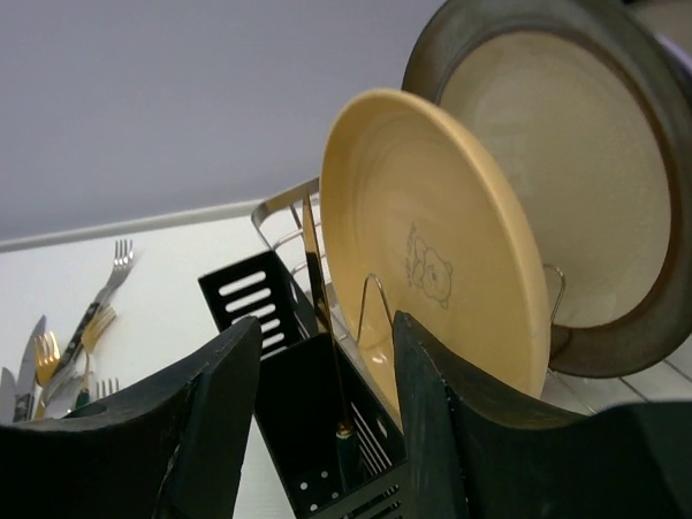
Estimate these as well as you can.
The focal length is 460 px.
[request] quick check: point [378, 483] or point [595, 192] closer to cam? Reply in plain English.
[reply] Measured from the camera, the closer of point [378, 483] and point [595, 192] is point [378, 483].
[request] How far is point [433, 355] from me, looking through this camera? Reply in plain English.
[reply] Measured from the camera, point [433, 355] is 0.104 m away.
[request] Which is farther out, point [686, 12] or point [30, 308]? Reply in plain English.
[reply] From the camera's viewpoint, the farther of point [686, 12] and point [30, 308] is point [30, 308].
